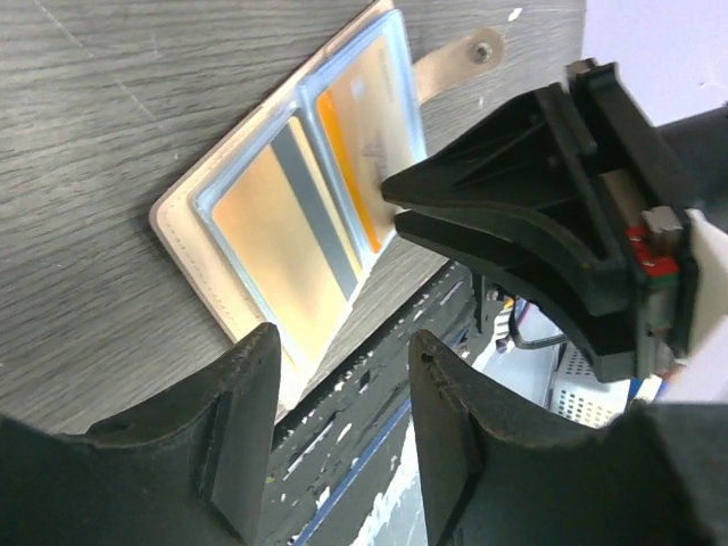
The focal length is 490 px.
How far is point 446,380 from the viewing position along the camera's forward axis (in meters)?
0.097

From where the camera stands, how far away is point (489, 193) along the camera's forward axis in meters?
0.195

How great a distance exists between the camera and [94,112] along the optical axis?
0.121 metres

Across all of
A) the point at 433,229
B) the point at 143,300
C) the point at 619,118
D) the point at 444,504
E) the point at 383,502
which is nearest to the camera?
the point at 444,504

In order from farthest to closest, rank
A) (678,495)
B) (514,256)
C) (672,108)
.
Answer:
(672,108) → (514,256) → (678,495)

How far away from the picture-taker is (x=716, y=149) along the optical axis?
0.518 feet

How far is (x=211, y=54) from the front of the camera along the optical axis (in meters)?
0.148

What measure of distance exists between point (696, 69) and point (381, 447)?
584mm

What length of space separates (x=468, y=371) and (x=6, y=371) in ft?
0.352

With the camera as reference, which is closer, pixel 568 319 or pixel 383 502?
pixel 568 319

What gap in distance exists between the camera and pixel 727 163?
0.510ft

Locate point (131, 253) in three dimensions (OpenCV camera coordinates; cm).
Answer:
(-6.5, -0.6, 13.6)

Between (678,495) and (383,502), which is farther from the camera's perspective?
(383,502)

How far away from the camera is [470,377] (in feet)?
0.329

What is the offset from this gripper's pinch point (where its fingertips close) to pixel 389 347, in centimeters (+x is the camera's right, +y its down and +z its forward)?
(2.1, 2.4, 13.6)

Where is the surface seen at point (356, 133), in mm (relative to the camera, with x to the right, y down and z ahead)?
(-3, -59, 208)

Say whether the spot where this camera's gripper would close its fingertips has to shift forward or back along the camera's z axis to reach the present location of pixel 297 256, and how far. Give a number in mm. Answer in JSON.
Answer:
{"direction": "forward", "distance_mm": 37}

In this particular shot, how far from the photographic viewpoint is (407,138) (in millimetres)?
246

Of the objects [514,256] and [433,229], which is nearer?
[514,256]

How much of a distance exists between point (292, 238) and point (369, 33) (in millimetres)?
93

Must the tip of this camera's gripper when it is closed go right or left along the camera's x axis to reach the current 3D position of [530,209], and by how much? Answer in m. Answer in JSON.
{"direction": "right", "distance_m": 0.063}

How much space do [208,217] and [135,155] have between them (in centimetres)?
2.6

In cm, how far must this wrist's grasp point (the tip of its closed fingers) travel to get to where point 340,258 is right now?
6.8

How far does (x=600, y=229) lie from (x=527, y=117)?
0.075 metres

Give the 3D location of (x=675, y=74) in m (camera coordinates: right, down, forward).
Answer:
(0.370, -0.236, 0.591)

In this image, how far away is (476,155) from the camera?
0.214 metres

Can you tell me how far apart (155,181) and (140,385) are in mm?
61
